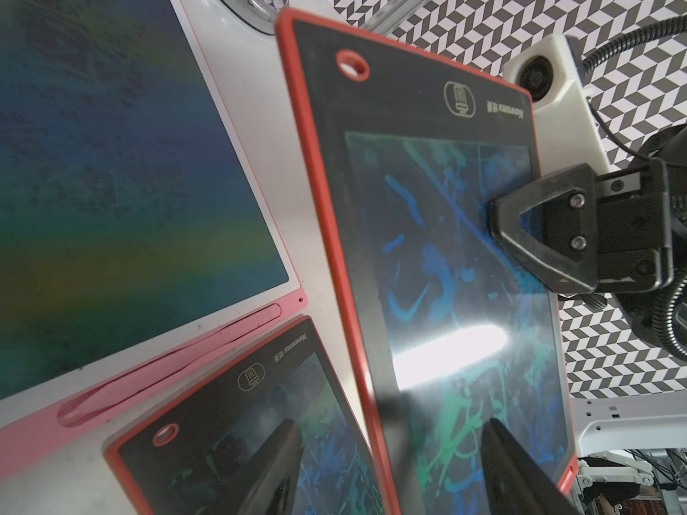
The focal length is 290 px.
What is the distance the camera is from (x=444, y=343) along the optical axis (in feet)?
0.330

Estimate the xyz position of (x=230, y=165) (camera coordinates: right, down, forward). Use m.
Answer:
(-0.087, -0.067, 0.241)

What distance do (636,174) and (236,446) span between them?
0.892ft

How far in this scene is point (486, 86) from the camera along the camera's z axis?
132 millimetres

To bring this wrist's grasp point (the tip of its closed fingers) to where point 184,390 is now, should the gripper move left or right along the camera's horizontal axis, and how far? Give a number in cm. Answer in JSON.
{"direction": "left", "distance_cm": 9.6}

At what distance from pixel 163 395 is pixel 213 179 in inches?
5.38

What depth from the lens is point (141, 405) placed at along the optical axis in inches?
5.82

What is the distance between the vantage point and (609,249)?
5.99 inches

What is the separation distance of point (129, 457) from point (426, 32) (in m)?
0.824

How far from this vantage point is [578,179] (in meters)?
0.146

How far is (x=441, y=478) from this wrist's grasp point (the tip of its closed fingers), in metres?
0.029

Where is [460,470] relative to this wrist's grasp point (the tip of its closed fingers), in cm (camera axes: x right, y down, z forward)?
(3.3, 1.9, 0.8)

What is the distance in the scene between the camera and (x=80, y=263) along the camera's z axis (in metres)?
0.147

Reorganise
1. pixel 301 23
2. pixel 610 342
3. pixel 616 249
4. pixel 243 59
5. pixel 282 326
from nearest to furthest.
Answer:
pixel 301 23 < pixel 616 249 < pixel 282 326 < pixel 243 59 < pixel 610 342

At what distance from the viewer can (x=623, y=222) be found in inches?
5.78

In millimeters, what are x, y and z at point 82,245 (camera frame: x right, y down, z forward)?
(-122, -5, 150)

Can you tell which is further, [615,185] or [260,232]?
[260,232]

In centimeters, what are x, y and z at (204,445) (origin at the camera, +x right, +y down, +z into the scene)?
(-7.6, 9.7, 16.2)

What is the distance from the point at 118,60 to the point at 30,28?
3.5 cm

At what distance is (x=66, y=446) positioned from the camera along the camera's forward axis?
124 mm

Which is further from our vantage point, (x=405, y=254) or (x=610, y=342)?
(x=610, y=342)

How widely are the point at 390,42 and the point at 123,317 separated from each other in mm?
166

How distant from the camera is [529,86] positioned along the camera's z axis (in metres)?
0.173

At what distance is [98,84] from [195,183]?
63 millimetres

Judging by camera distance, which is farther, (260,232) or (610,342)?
(610,342)

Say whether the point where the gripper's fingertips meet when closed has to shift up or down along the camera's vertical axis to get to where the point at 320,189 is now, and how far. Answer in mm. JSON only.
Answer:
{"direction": "up", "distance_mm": 72}

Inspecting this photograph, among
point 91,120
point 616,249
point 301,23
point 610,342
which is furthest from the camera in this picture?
point 610,342
